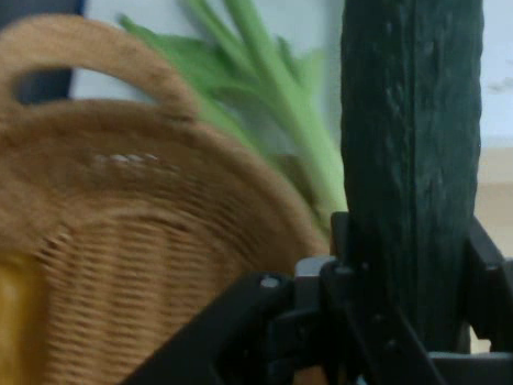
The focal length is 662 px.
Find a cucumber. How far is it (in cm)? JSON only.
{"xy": [415, 87], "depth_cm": 13.8}
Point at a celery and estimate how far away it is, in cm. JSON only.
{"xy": [263, 75], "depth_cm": 38.6}
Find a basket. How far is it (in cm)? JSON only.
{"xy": [130, 228], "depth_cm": 37.8}
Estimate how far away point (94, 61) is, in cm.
30.0
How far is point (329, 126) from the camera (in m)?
0.378
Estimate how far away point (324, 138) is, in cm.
36.0
